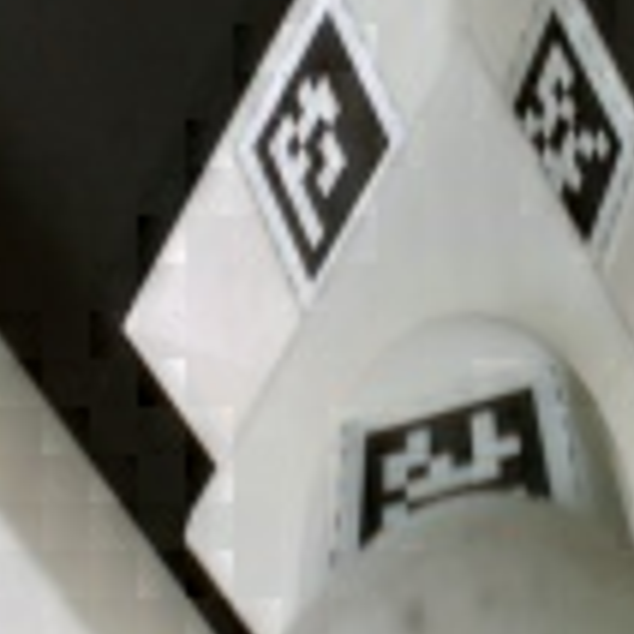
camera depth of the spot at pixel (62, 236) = 19 cm
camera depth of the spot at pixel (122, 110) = 19 cm
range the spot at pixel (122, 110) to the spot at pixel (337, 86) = 4 cm
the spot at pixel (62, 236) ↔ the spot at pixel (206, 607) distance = 5 cm
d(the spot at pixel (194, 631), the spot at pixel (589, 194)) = 10 cm
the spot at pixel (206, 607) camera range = 21 cm
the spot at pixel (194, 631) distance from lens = 20 cm
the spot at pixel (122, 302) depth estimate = 19 cm
